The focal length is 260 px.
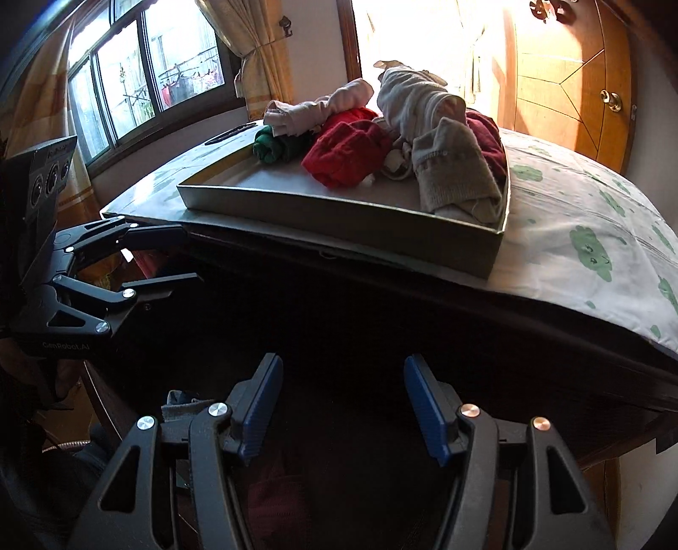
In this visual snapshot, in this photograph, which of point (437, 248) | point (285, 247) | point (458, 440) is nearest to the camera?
point (458, 440)

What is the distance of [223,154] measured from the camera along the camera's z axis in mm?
415

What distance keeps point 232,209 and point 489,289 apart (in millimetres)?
197

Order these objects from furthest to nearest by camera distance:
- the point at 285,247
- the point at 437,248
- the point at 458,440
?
the point at 285,247 > the point at 437,248 > the point at 458,440

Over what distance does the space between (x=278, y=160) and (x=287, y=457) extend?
13.24 inches

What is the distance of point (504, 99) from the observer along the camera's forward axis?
0.847 metres

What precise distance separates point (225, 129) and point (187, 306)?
1.350 m

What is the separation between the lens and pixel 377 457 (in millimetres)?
197

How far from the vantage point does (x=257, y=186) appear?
0.808 ft

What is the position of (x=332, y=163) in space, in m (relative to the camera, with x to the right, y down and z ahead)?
(-0.007, -0.101, 0.189)

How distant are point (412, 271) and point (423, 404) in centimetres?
7.3

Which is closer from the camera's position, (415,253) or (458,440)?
(458,440)

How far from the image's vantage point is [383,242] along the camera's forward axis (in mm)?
143

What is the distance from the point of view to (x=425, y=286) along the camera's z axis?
133mm

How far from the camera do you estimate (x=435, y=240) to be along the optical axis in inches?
4.89

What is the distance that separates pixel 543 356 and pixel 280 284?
0.603ft

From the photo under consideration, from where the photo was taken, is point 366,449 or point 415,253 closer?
point 415,253

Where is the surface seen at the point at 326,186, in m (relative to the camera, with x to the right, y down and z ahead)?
(-0.013, -0.092, 0.215)

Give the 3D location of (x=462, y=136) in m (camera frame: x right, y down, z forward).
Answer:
(0.078, -0.101, 0.135)

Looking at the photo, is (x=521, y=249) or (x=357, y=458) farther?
(x=357, y=458)

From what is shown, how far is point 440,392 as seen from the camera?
8.2 centimetres

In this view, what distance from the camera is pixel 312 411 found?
23.5 cm

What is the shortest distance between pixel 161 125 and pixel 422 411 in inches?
71.42
